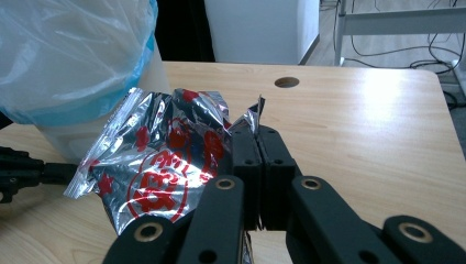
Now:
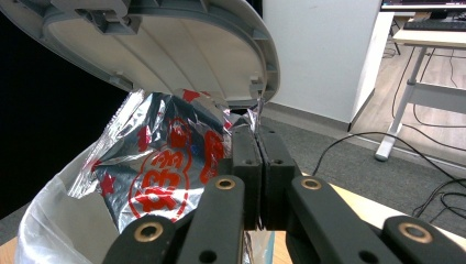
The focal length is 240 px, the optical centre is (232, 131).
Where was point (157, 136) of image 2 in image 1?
moved
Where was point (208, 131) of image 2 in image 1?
moved
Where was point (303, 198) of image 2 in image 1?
on the gripper
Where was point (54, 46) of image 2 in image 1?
out of view
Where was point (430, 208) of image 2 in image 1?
hidden
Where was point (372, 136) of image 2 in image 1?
hidden
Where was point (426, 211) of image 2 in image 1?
hidden
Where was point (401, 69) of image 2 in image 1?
hidden
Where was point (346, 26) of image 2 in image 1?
out of view
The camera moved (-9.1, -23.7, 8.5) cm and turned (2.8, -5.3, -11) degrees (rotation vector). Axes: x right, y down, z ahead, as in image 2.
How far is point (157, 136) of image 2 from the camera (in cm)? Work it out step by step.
Same point in image 1: it moved, so can't triangulate
Estimated depth ≈ 13.3 cm
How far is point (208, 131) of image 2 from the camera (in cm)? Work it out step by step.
Same point in image 1: it moved, so can't triangulate
Estimated depth ≈ 13.2 cm
